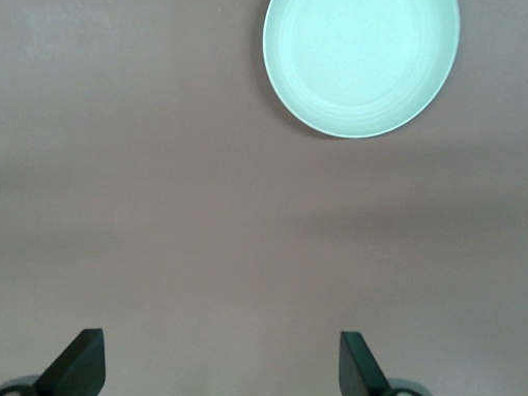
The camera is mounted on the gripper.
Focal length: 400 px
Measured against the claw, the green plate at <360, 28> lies right.
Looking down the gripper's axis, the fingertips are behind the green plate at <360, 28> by 0.340 meters.
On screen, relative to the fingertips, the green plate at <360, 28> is higher.
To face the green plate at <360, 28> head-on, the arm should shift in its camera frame up.
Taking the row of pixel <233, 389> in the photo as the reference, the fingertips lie above it.
